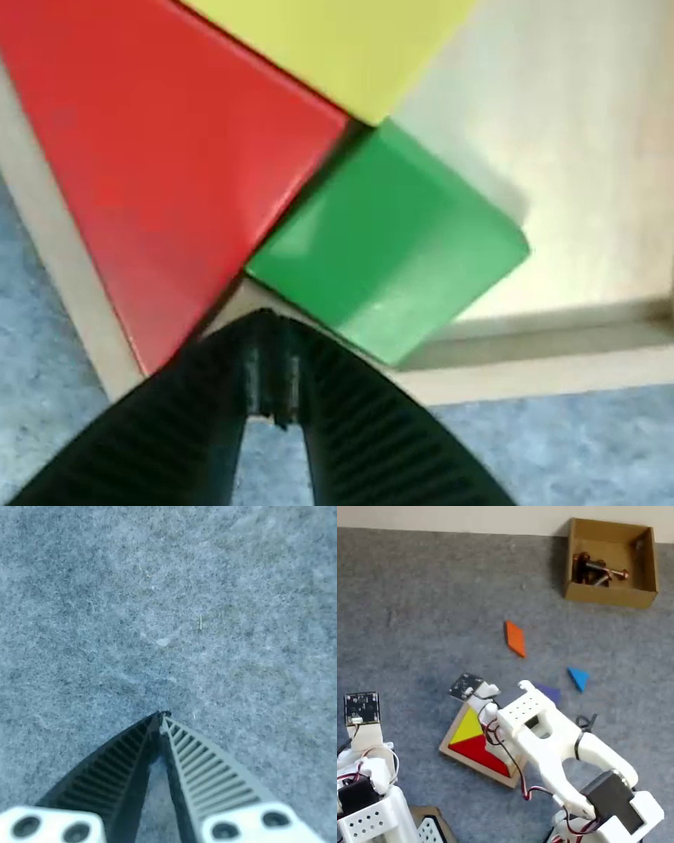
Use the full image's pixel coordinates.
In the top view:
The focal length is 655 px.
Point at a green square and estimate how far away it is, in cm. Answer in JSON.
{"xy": [396, 245], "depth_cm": 10.8}
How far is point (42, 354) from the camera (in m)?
0.140
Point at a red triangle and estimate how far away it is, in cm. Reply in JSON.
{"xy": [127, 151], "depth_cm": 10.3}
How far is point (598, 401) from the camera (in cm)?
13.6
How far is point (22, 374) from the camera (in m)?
0.143
